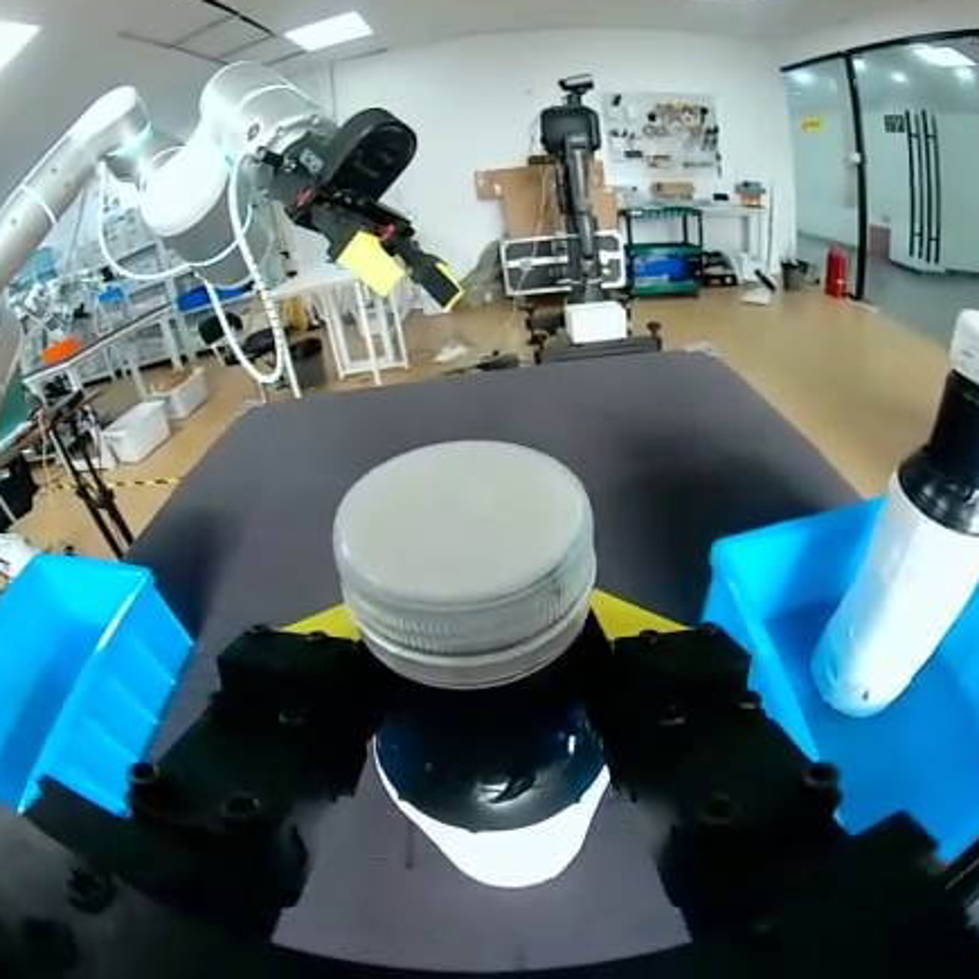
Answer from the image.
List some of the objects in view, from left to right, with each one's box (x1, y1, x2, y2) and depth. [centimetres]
- white storage bin: [104, 401, 171, 464], 218.8 cm
- white storage bin: [160, 367, 209, 421], 258.0 cm
- cardboard box: [475, 162, 619, 239], 357.9 cm
- white pegboard: [603, 92, 722, 173], 354.4 cm
- green tool cart: [621, 205, 704, 297], 373.7 cm
- cardboard box: [650, 182, 695, 203], 378.6 cm
- red fire extinguisher: [824, 248, 848, 299], 331.9 cm

